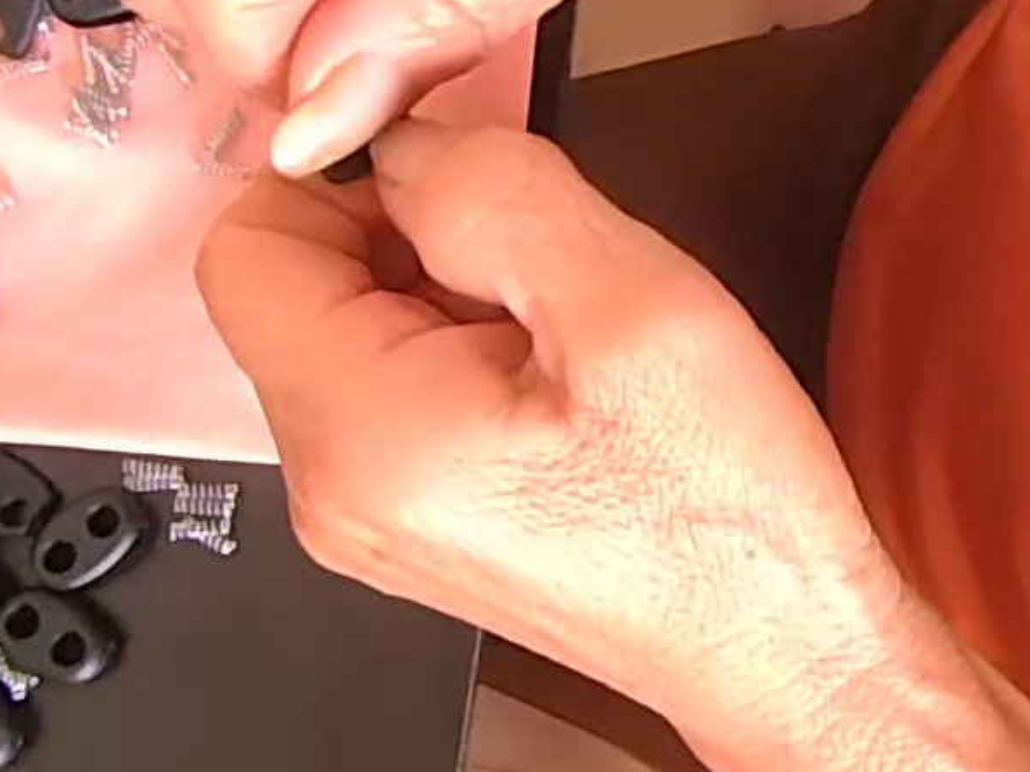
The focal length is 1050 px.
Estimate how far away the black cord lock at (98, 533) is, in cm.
19.8
